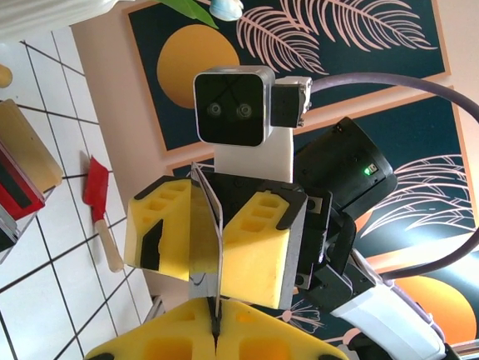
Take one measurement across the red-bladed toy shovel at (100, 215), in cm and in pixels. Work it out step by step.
Actual span ≈ 19.1 cm
Endpoints: (91, 158), (109, 268)
Span in pixels = sqrt((109 - 91)^2 + (268 - 158)^2) = 111 px
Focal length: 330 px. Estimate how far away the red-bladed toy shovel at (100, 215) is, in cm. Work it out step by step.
Distance from the camera = focal length * actual span / span in pixels = 330 * 19.1 / 111 = 56.8 cm
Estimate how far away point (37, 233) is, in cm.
39.1
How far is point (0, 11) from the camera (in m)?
0.382
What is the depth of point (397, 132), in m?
0.703
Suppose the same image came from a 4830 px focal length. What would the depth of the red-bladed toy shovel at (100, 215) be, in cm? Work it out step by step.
Distance from the camera = focal length * actual span / span in pixels = 4830 * 19.1 / 111 = 831.1 cm
